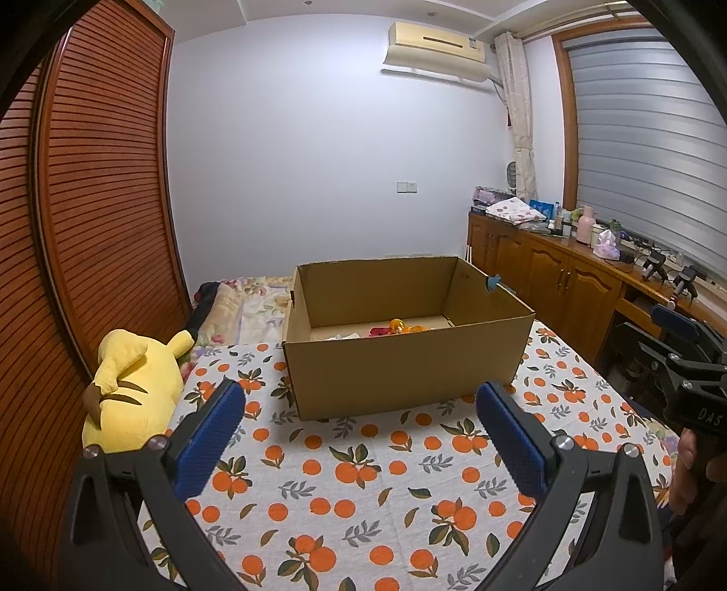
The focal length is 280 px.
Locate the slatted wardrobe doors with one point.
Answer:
(91, 227)

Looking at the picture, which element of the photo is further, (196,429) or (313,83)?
(313,83)

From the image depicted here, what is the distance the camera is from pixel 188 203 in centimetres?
177.3

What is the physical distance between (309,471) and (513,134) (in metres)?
2.405

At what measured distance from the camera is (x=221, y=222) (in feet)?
6.229

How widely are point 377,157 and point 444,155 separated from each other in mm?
559

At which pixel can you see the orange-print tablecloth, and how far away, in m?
(364, 478), 0.246 m

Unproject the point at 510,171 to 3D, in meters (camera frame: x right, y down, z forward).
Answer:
(1.308, -1.150, 2.013)

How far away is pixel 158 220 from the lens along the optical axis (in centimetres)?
88.1

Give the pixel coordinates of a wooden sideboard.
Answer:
(568,282)

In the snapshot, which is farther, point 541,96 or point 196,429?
point 541,96

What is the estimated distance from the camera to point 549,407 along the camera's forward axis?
1.006 feet

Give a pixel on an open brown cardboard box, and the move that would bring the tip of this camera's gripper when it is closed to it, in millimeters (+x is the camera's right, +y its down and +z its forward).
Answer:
(400,364), offset (42, 32, 162)

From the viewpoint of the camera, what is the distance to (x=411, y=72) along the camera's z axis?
1.617 metres

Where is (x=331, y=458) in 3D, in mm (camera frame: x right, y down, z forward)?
(-34, 170, 269)

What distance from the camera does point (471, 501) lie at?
20.9 cm

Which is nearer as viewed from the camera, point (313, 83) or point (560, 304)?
point (560, 304)

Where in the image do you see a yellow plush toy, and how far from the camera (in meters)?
(132, 387), 0.407 meters

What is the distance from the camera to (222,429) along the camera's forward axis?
0.280 ft

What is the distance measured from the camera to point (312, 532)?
188 mm

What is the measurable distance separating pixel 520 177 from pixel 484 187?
0.416 metres

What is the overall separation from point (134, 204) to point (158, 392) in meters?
0.694
